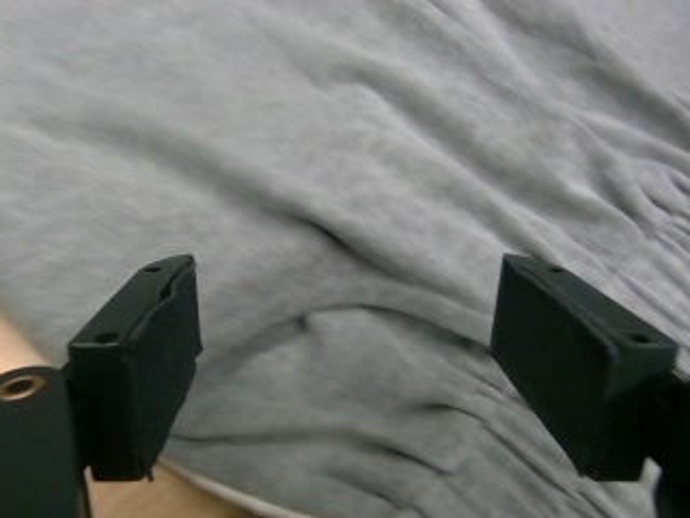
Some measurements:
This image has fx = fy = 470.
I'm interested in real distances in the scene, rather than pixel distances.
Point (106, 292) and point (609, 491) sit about 12.2 cm from each other.
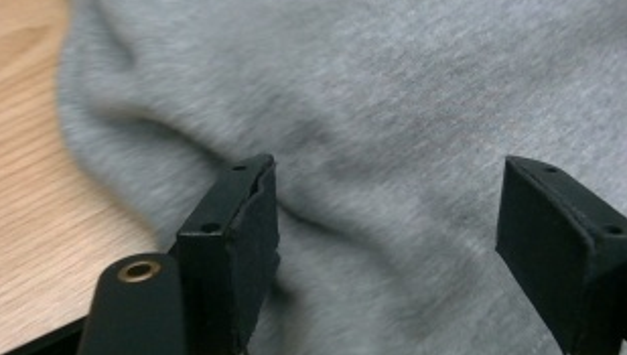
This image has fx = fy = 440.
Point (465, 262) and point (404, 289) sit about 1.6 cm from each other.
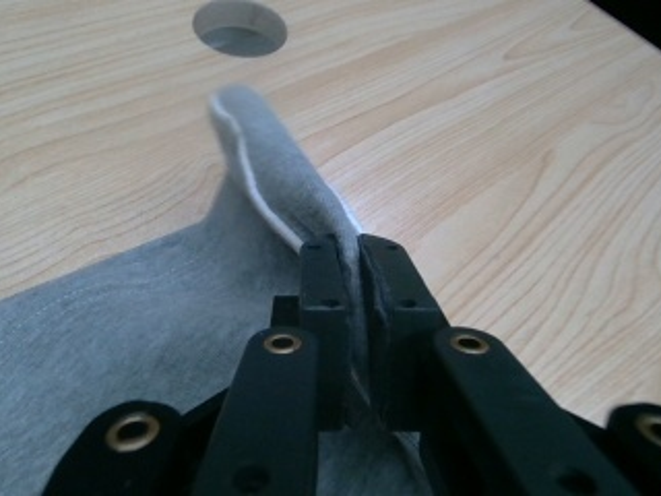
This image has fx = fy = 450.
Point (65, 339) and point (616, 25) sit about 39.0 cm from each other.
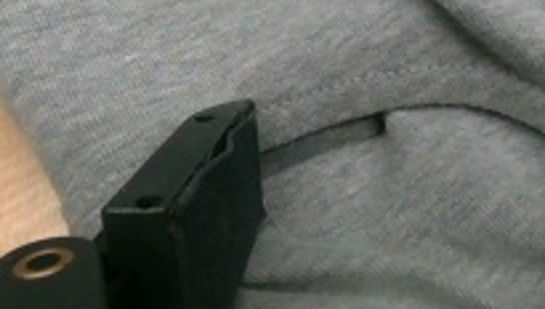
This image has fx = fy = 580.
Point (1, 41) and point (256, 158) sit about 5.1 cm from each other.
